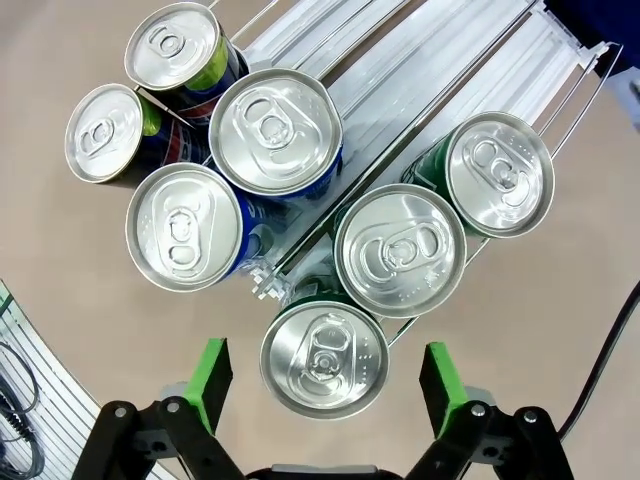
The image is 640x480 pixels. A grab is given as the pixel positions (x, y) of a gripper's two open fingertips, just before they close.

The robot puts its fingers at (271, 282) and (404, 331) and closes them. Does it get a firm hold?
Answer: Yes

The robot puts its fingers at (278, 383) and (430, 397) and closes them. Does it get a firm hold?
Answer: No

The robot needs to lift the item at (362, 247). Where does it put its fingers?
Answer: [[305, 236], [466, 269]]

